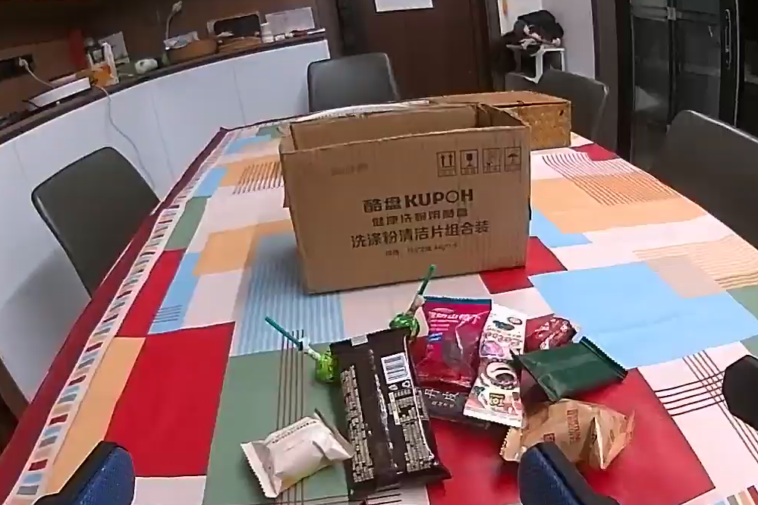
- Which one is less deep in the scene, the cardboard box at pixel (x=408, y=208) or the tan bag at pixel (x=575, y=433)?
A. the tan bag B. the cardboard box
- A
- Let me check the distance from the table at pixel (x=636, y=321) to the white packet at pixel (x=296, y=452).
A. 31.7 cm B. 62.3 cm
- A
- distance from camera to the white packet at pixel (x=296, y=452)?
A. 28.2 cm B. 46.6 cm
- A
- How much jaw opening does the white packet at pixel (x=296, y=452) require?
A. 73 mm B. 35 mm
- B
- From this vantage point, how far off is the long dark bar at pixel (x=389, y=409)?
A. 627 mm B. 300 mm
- B
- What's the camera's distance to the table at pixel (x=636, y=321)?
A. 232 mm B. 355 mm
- B
